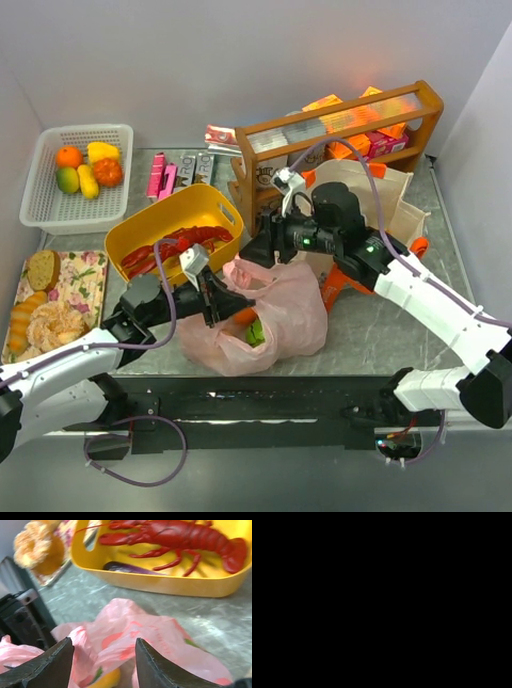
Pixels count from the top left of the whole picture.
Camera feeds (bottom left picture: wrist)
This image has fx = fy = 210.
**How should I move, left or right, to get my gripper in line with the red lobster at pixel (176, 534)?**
right

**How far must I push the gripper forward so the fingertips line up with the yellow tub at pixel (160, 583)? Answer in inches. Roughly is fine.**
7 in

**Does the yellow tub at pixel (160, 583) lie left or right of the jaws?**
right

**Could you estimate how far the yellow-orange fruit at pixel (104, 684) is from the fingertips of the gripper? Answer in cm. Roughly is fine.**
25 cm

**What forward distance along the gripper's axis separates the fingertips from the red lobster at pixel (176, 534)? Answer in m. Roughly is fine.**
0.26 m

